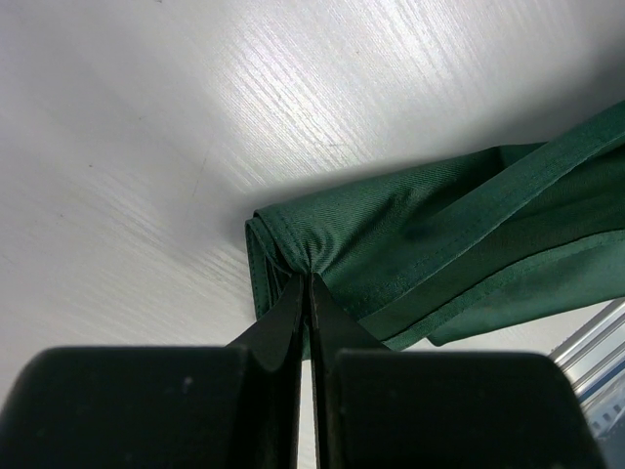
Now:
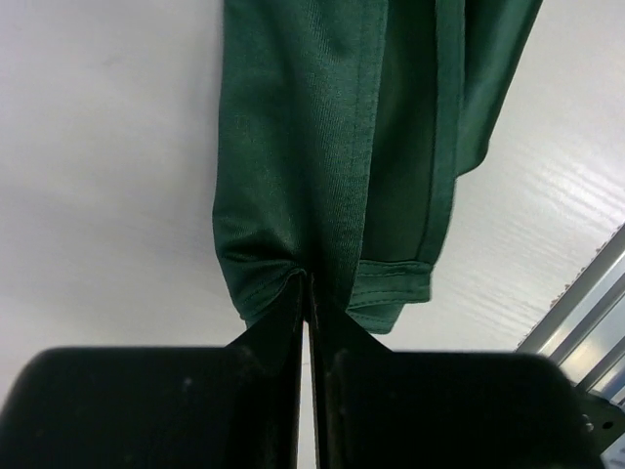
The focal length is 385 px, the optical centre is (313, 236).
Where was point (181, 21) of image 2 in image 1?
[395, 137]
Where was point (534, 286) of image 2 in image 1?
hidden
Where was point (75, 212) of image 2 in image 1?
[233, 250]
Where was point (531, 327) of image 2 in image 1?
hidden
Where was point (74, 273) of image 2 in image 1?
[200, 300]
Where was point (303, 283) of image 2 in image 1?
on the gripper
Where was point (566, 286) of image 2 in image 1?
hidden
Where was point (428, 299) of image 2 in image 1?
hidden
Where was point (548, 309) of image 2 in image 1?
hidden
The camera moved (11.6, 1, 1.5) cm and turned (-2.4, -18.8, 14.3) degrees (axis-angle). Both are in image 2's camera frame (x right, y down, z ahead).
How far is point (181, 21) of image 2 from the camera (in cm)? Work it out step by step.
In image 1: (395, 137)
Lens distortion: small
With the camera's turn undone = (395, 137) rotated by (2.4, 18.8, -14.3) degrees = (508, 69)
Disparity in x = 508 - 181 = 327 px
Pixels from centre = 508 - 313 = 195 px
Depth = (focal length × move right - pixels from centre × move ahead) / disparity = (385 × 11.6 - 195 × 1.5) / 327 = (4466 - 292.5) / 327 = 4173.5 / 327 = 12.8 cm
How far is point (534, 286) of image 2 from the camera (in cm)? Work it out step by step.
In image 1: hidden, so can't triangulate
Depth by eye ≈ 18.4 cm
